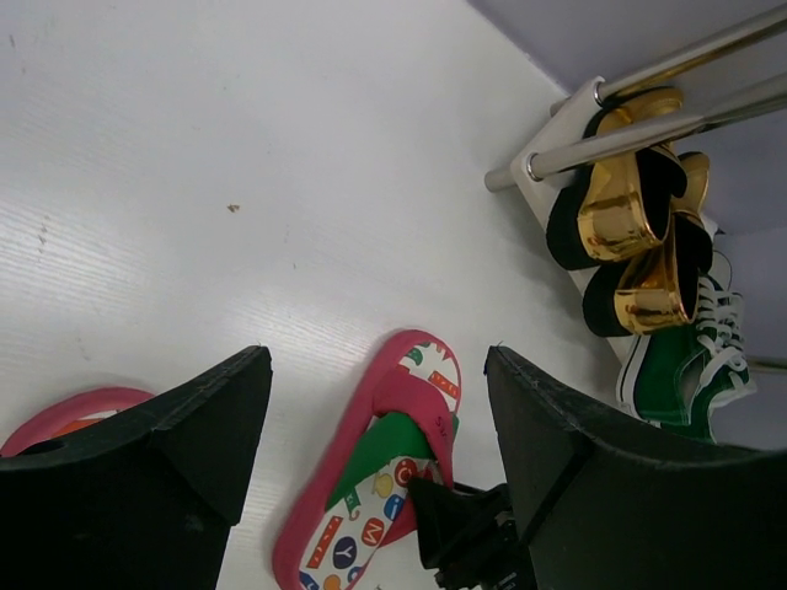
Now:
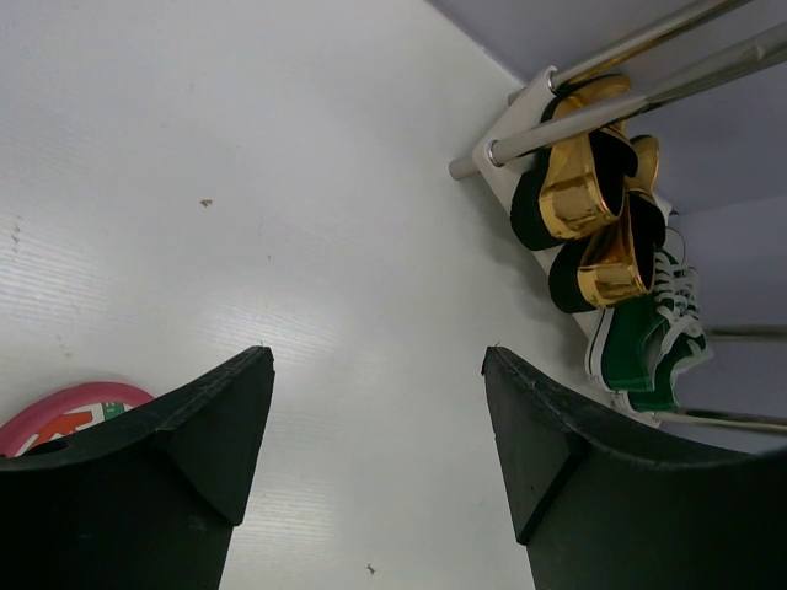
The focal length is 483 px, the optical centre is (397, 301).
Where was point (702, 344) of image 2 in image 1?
[745, 378]
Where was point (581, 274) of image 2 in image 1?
[618, 298]
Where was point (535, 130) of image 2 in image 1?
[578, 146]
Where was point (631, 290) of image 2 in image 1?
[671, 318]
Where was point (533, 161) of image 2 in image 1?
[573, 177]
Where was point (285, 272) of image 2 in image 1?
[310, 281]
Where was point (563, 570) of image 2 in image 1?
on the gripper
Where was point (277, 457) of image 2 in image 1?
[290, 471]
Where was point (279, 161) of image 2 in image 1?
[310, 168]
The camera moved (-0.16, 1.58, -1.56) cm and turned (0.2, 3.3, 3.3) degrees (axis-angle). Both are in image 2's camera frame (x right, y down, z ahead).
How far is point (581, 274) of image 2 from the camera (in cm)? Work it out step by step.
Same point in image 1: (618, 298)
Lens distortion: small
Without the rotation = (618, 298) rotated by (-0.2, -3.3, -3.3) degrees = (585, 288)
Parallax in y = 288 - 274 = 14 px
Pixels from centre = 288 - 301 = -13 px
Depth = (focal length · move down - pixels from centre · move ahead) / parallax = (483 · 1.58 - (-13) · (-1.56)) / 14 = (763.14 - 20.28) / 14 = 742.86 / 14 = 53.1 cm
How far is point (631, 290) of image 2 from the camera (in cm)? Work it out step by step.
Same point in image 1: (671, 318)
Lens distortion: small
Without the rotation = (671, 318) rotated by (-0.2, -3.3, -3.3) degrees = (636, 305)
Parallax in y = 305 - 290 = 15 px
Pixels from centre = 305 - 301 = 4 px
Depth = (focal length · move down - pixels from centre · move ahead) / parallax = (483 · 1.58 - 4 · (-1.56)) / 15 = (763.14 - (-6.24)) / 15 = 769.38 / 15 = 51.3 cm
